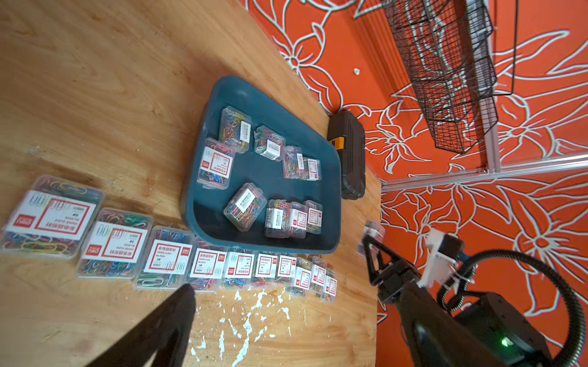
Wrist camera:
* **L/R of the tray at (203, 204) w.r.t. gripper:** Left
* **the tray approach-axis distance ahead of gripper:** 21.0cm
